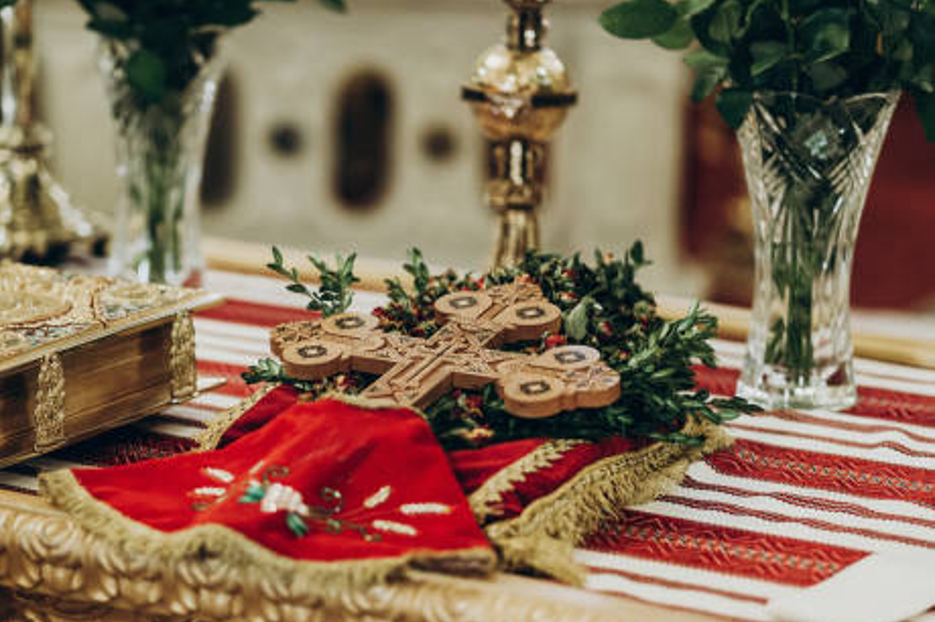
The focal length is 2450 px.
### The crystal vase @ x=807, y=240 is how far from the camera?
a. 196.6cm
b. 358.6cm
a. 196.6cm

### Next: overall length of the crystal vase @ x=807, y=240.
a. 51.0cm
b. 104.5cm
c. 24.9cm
c. 24.9cm

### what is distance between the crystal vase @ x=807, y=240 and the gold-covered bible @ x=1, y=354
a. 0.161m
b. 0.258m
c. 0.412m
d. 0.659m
d. 0.659m

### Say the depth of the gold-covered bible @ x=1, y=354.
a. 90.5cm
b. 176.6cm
b. 176.6cm

